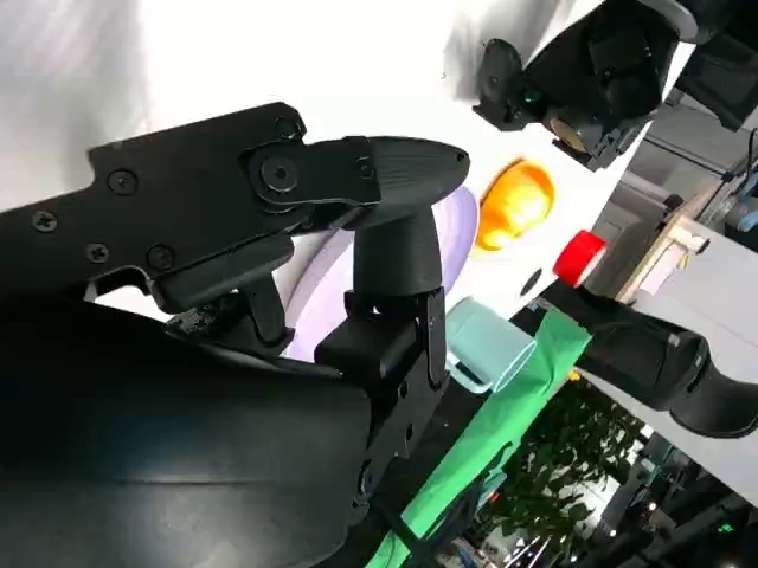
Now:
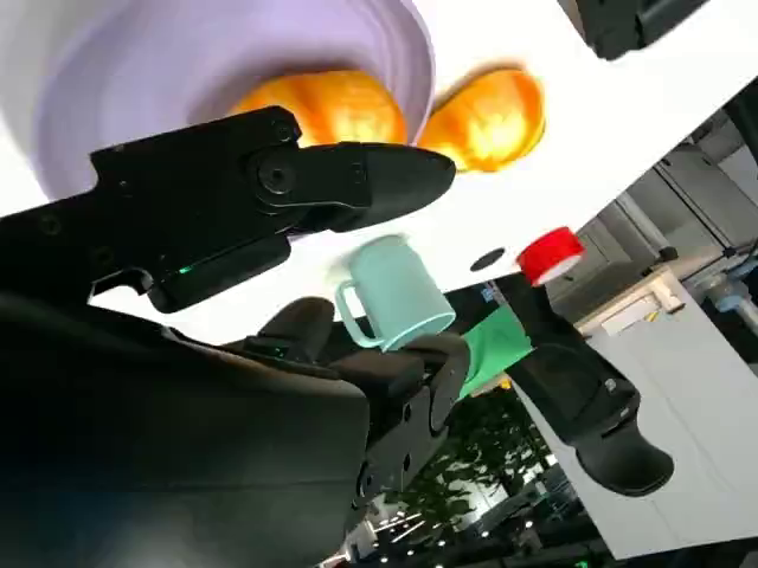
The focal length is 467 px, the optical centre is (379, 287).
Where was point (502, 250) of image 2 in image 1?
[540, 270]
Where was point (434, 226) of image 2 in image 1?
[488, 278]
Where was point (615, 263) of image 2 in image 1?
[628, 227]
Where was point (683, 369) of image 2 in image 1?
[736, 299]
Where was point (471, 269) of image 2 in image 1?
[521, 294]
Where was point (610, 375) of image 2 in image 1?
[669, 331]
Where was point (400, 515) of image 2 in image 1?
[521, 544]
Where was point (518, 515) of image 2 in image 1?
[637, 501]
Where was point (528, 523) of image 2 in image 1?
[652, 505]
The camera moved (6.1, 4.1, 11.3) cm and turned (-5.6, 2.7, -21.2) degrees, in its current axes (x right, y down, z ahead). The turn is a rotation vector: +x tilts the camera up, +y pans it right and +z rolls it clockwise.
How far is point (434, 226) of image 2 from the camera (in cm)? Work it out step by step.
In image 1: (488, 278)
Lens distortion: small
With the camera's turn undone = (488, 278) rotated by (5.6, -2.7, 21.2) degrees = (470, 269)
Parallax in y = 269 − 226 = 43 px
Pixels from centre = 269 − 287 = -18 px
Depth = (focal length × move down − pixels from centre × move ahead) ÷ parallax = (467 × 4.1 − (-18) × 11.3) ÷ 43 = (1914.7 − (-203.4)) ÷ 43 = 2118.1 ÷ 43 = 49.3 cm
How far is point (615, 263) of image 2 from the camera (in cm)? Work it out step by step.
In image 1: (628, 227)
Lens distortion: small
With the camera's turn undone = (628, 227) rotated by (5.6, -2.7, 21.2) degrees = (616, 272)
Parallax in y = 272 − 263 = 9 px, too small to triangulate
Depth ≈ 214.4 cm
